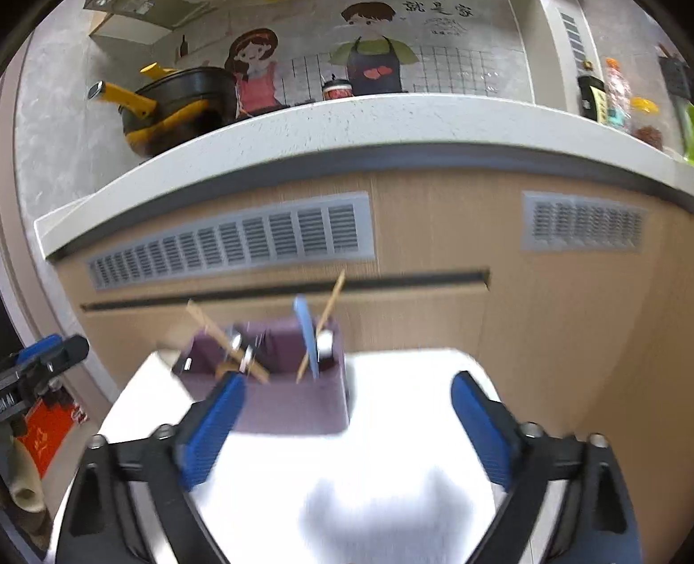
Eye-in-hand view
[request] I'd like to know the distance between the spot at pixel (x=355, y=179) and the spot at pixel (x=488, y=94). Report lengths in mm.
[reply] about 744mm
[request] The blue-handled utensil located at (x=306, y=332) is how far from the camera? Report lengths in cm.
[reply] about 27.4cm
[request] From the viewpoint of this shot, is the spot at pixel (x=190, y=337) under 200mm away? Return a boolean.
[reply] false
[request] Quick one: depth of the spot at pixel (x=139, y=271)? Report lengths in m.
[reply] about 0.378m
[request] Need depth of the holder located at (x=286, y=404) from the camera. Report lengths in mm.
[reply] about 245mm
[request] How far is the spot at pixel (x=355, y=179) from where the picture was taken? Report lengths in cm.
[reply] about 29.4cm
